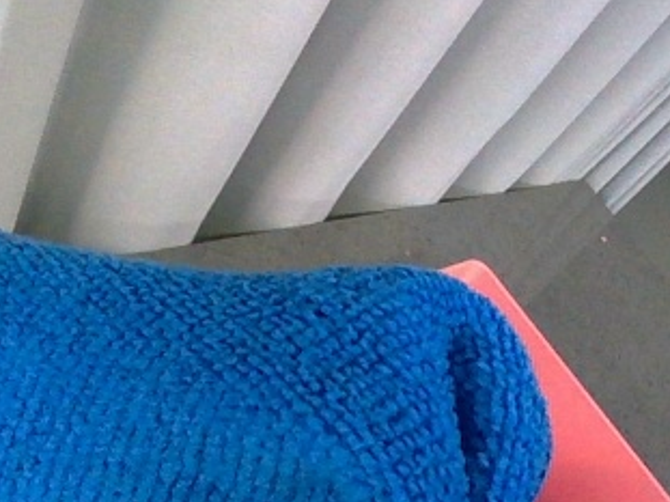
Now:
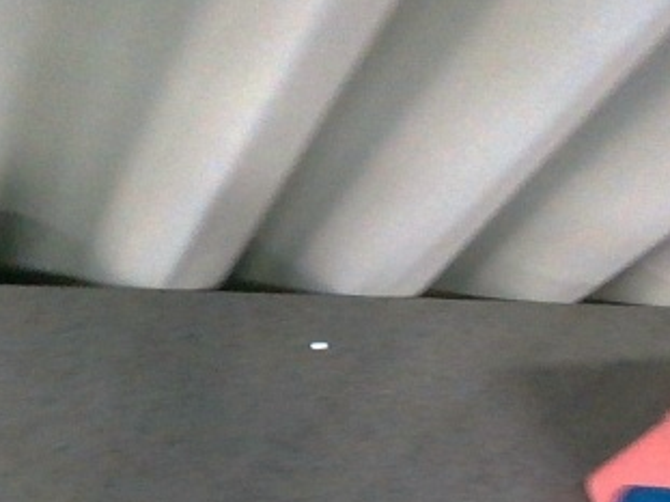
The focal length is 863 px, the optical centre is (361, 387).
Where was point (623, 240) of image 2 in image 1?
[195, 169]
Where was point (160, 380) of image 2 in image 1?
out of view
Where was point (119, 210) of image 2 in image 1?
out of view
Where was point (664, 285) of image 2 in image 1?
[281, 206]
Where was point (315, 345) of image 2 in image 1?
out of view
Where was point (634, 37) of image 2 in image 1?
out of view
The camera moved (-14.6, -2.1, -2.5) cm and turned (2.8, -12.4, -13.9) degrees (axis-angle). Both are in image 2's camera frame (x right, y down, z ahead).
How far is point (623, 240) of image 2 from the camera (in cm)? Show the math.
In image 1: (195, 169)
Lens distortion: small
Without the rotation = (195, 169) rotated by (-2.8, 12.4, 13.9) degrees = (433, 205)
Parallax in x = 433 - 623 = -190 px
Pixels from centre = 433 - 361 = 72 px
Depth = (focal length · move right - pixels from centre · move ahead) / parallax = (863 · (-14.6) - 72 · (-2.5)) / (-190) = (-12599.8 - (-180)) / (-190) = -12419.8 / (-190) = 65.4 cm
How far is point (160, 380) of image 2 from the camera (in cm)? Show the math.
In image 1: out of view, so can't triangulate
Depth by eye ≈ 50.7 cm
